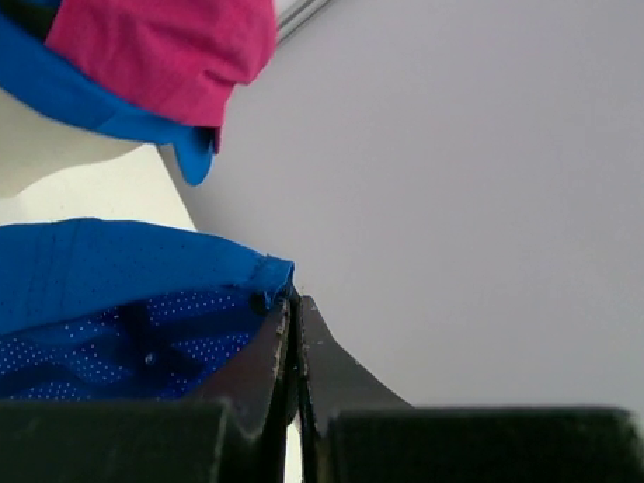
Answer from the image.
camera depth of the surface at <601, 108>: 81.9 centimetres.
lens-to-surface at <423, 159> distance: 91.9 centimetres.
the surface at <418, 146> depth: 92.1 centimetres.
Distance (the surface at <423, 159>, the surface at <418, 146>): 2.2 centimetres.
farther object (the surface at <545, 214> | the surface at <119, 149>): The surface at <545, 214>.
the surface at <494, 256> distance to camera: 88.5 centimetres.
